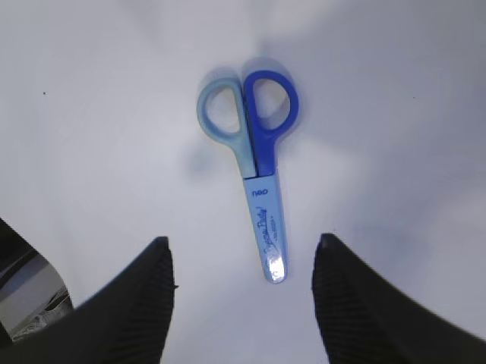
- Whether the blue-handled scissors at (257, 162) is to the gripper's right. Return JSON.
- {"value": true}
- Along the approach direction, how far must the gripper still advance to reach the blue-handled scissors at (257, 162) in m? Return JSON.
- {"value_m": 0.085}
